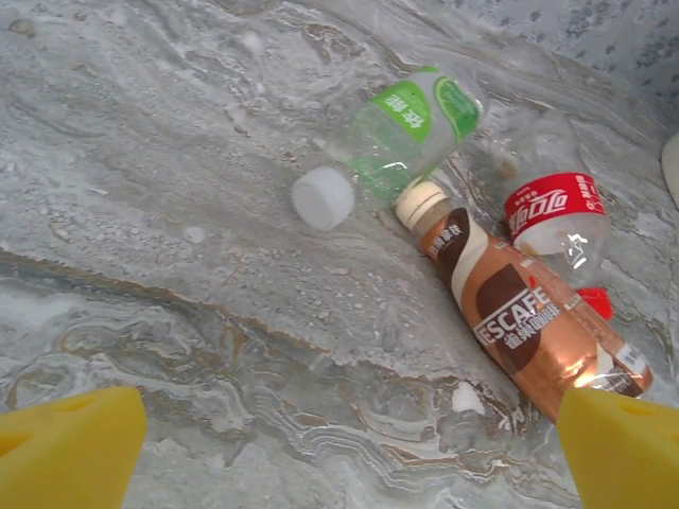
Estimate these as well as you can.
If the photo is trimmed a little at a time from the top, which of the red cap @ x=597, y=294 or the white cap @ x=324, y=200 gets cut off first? the white cap
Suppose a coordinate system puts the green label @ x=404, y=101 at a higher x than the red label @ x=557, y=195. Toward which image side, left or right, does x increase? left
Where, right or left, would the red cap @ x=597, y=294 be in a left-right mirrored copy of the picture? left
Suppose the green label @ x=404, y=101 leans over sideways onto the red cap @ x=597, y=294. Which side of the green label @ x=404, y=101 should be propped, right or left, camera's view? right
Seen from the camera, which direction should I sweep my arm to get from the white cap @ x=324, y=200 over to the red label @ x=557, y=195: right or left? right
